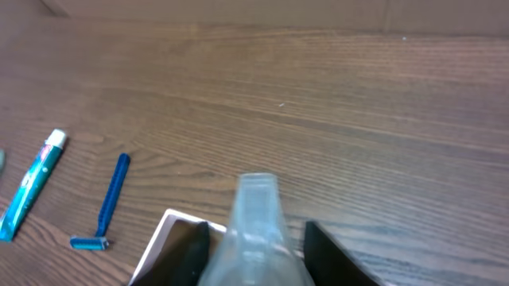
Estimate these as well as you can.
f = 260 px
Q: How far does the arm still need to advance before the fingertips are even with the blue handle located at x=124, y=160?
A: 20.9 cm forward.
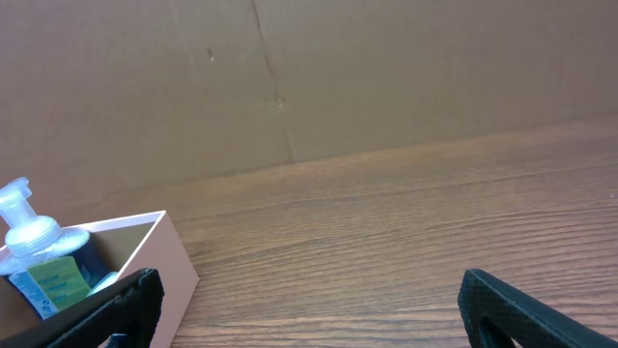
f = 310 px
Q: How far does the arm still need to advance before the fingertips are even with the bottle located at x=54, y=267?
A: 17.5 cm forward.
